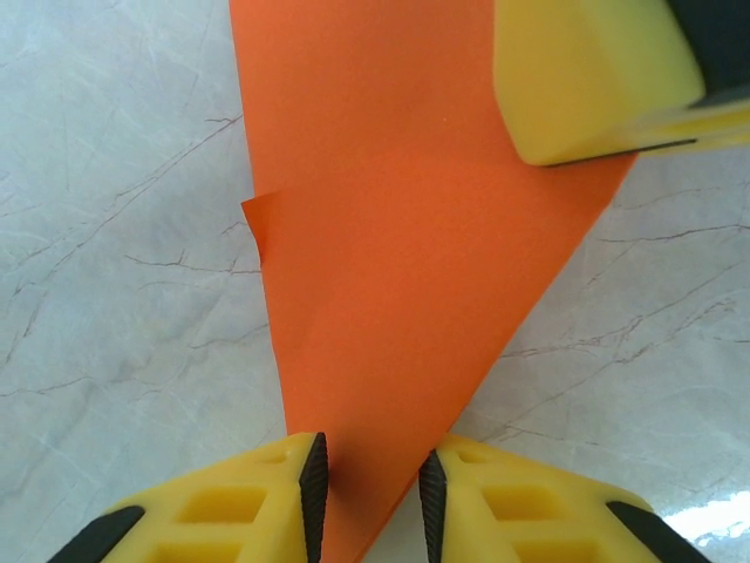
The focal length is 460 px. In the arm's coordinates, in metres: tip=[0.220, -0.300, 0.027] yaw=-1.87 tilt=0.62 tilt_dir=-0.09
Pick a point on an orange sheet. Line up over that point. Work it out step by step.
Orange sheet: at (413, 241)
Spot straight below the gripper: (377, 449)
Offset right in the picture ≈ 0.009 m
Offset up in the picture ≈ 0.046 m
Picture right, in the arm's axes = (cos(yaw), sin(yaw)) = (cos(-1.87), sin(-1.87)) = (-0.295, -0.956)
Picture up, in the arm's axes = (-sin(yaw), cos(yaw)) = (0.956, -0.295)
Move = offset right · picture right + offset up · picture up = 0.009 · (-0.295, -0.956) + 0.046 · (0.956, -0.295) = (0.041, -0.022) m
New position = tip + move = (0.220, -0.300) + (0.041, -0.022) = (0.261, -0.322) m
Length of the move = √(0.041² + (-0.022)²) = 0.047 m
Lined up before the move (within 0.02 m)? 0.047 ≥ 0.02, so no
